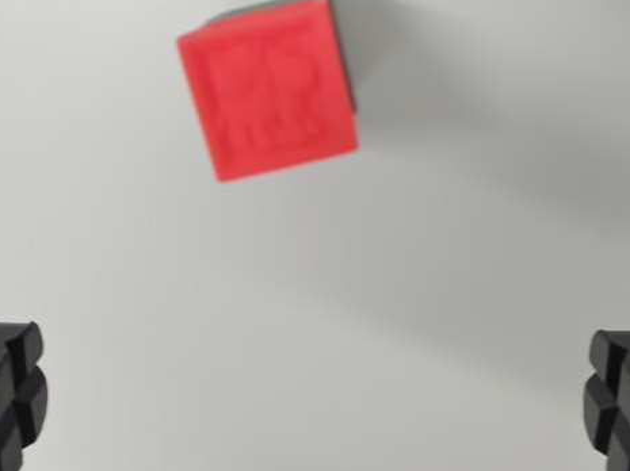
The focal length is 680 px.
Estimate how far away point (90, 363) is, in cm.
39.2
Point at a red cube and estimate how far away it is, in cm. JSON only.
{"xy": [266, 71], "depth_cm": 24.5}
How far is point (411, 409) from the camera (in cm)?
39.8
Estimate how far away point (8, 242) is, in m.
0.374
